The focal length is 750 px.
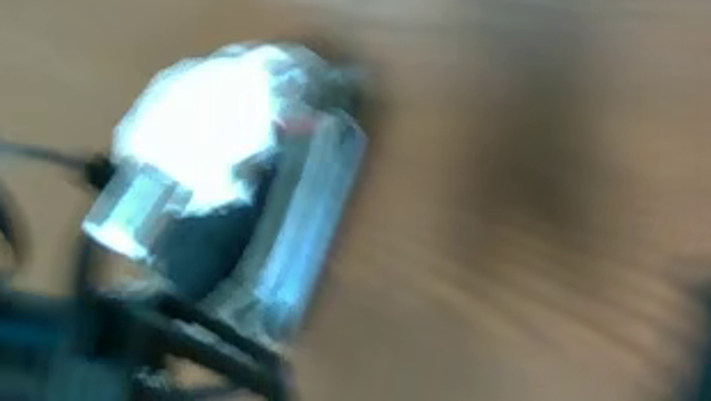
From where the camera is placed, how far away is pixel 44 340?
1.002 ft

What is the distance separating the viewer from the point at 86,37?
0.940 m

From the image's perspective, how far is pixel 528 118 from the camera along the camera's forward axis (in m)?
0.470

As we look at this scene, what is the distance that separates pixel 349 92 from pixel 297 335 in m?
0.216

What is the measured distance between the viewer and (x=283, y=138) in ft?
2.026

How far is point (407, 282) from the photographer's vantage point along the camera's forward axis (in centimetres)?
51.9

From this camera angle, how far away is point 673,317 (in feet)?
1.155

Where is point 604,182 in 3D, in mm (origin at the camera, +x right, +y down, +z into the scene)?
(135, -10, 407)

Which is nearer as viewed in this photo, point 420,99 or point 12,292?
point 12,292

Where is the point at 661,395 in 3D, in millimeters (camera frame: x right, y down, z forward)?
(140, 89, 345)

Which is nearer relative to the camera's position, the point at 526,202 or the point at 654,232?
the point at 654,232

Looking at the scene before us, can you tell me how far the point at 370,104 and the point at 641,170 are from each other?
11.18 inches

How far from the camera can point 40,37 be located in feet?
2.992

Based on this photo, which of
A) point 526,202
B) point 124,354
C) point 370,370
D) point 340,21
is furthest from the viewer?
point 340,21

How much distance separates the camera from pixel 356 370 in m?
0.536

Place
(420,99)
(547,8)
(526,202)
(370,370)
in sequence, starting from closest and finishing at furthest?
(526,202) → (547,8) → (370,370) → (420,99)

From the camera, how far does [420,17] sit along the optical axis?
0.606 meters

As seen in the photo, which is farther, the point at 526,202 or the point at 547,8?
the point at 547,8

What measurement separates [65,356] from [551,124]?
302 mm

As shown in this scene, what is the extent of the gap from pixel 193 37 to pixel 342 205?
1.638ft

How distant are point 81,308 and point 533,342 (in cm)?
24.0

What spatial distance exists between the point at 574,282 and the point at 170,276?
0.360 metres

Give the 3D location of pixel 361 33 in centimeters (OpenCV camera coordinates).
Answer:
(0.5, -15.4, 68.3)
